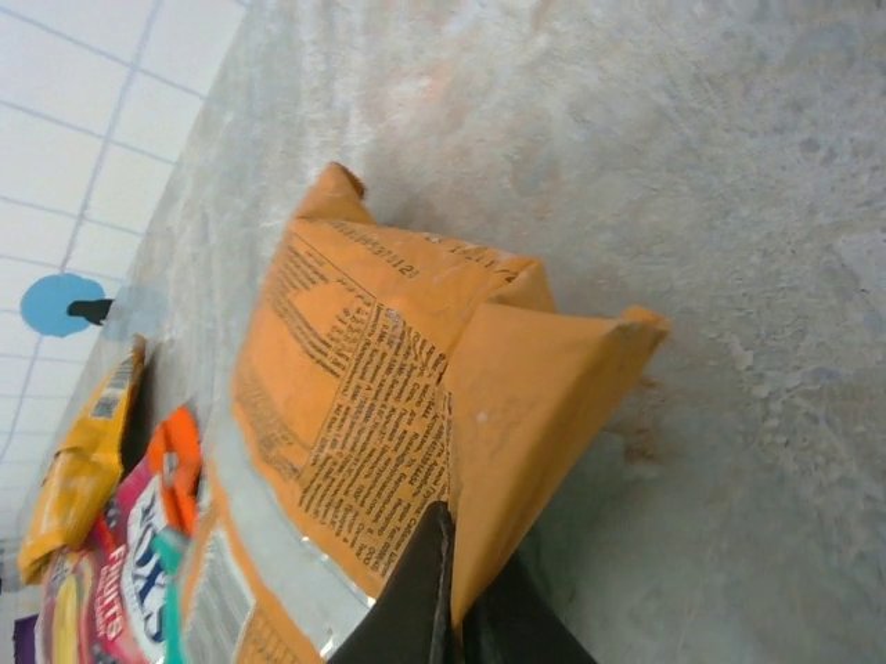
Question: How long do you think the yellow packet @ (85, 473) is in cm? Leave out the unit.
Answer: 17.2

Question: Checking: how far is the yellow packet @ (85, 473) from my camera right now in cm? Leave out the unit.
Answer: 31.1

